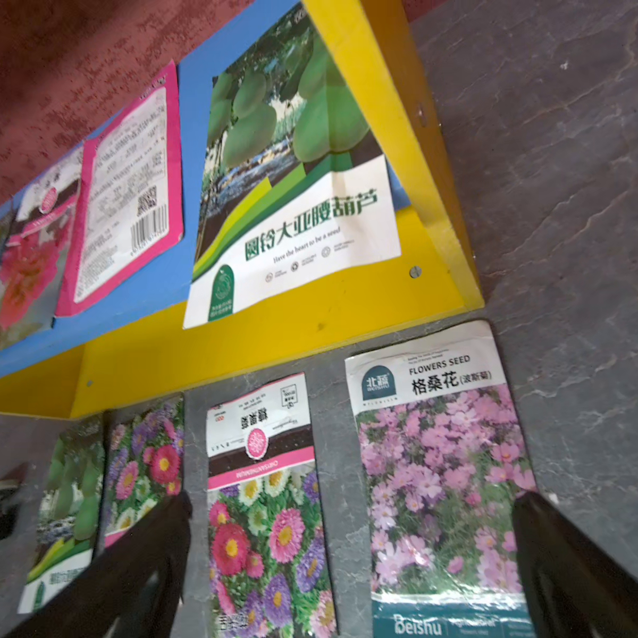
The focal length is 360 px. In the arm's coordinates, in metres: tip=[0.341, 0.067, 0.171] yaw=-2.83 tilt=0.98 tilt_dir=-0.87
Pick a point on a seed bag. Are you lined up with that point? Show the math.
Seed bag: pixel (445, 461)
Going straight down, the gripper lands at: (469, 496)
Gap right in the image: about -0.013 m
Gap up in the image: about 0.019 m
Image right, in the arm's axes = (cos(yaw), sin(yaw)) = (cos(-2.83), sin(-2.83)) = (-0.952, -0.307)
Image up, in the arm's axes = (-sin(yaw), cos(yaw)) = (0.307, -0.952)
Move = gap right * image right + gap up * image up = -0.013 * (-0.952, -0.307) + 0.019 * (0.307, -0.952) = (0.018, -0.014) m
Goal = tip + move = (0.341, 0.067) + (0.018, -0.014) = (0.359, 0.053) m
Length of the move = sqrt(0.018^2 + (-0.014)^2) = 0.023 m
Lined up (within 0.02 m)? 0.023 >= 0.02, so no
